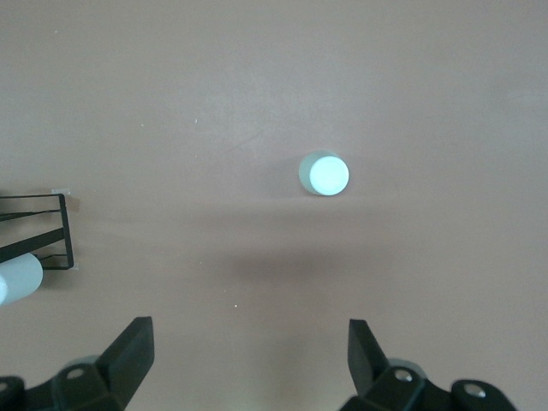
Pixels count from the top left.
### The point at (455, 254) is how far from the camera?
Approx. 577 mm.

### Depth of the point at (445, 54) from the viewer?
Approx. 526 mm.

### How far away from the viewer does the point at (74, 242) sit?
Approx. 572 mm.

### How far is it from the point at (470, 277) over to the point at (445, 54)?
Approx. 382 mm.

